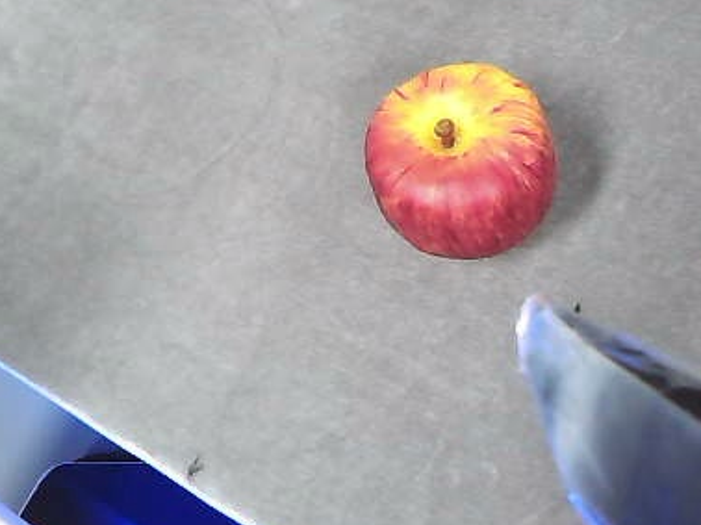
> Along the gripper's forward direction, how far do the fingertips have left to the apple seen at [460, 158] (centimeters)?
16.2 centimeters forward.
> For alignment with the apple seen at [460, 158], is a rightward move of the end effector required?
yep
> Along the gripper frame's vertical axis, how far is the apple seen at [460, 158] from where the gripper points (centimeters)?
3.5 centimeters down.
